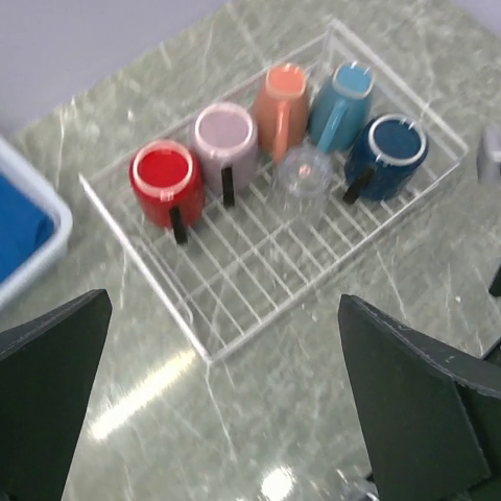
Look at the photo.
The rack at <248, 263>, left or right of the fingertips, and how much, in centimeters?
Maybe 1.5 centimeters to the right.
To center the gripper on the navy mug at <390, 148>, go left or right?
Right, I think.
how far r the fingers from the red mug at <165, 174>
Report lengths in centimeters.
Looks like 35.5 centimeters.
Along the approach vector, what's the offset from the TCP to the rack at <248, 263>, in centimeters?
About 27.8 centimeters.
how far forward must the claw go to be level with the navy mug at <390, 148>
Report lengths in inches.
13.1 inches from the fingertips.
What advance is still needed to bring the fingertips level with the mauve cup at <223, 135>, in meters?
0.344 meters from the fingertips.
